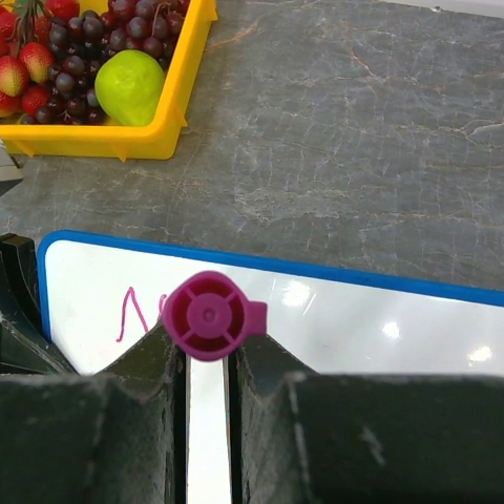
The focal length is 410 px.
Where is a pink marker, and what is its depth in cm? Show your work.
Location: (209, 314)
Opposite edges: (191, 276), (234, 350)
Apparent size = √((234 - 191)² + (350 - 276)²) = 86 px
Physical size ≈ 1.7 cm
Depth = focal length × physical size / apparent size = 410 × 1.7 / 86 = 8.1 cm
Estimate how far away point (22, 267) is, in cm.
26.7
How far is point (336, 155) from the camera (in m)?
0.377
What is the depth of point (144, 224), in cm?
40.8
